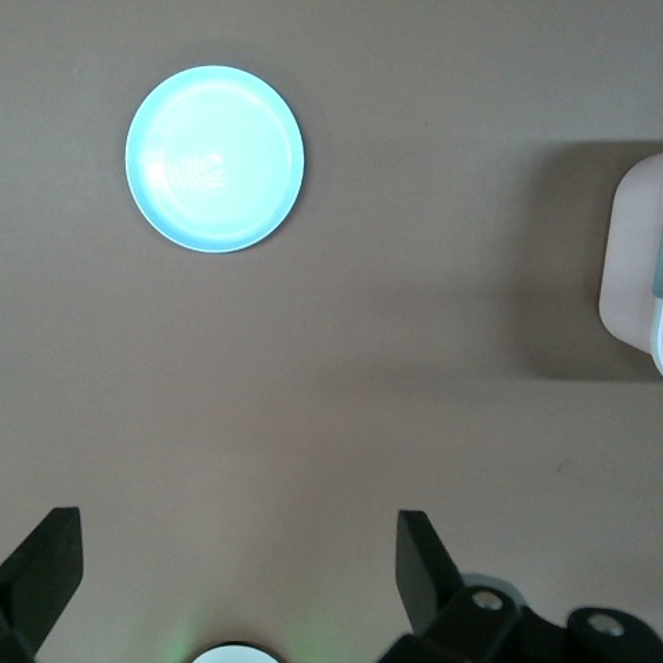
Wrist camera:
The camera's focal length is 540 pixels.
Prompt: To line the hand up with the white container seen at <656, 275>, how far left or right, and how far up or down?
Response: right 33cm / up 9cm

